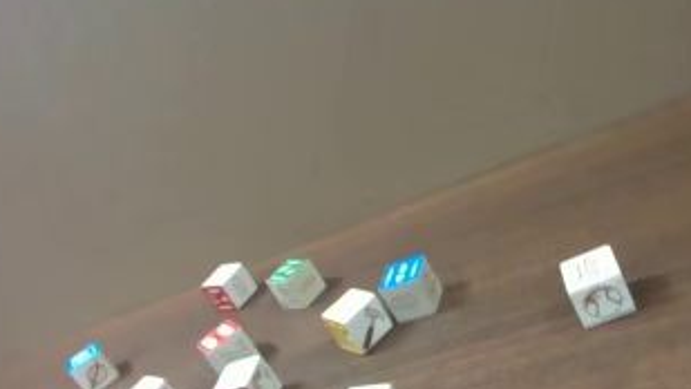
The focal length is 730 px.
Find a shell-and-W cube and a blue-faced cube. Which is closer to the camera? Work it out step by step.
Shell-and-W cube: at (294, 282), depth ~ 56.9 cm
Blue-faced cube: at (410, 287), depth ~ 47.4 cm
Comparison: 47.4 < 56.9
Closer: blue-faced cube
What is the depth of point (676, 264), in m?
0.41
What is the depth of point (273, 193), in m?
0.68
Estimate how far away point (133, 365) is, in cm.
63.2
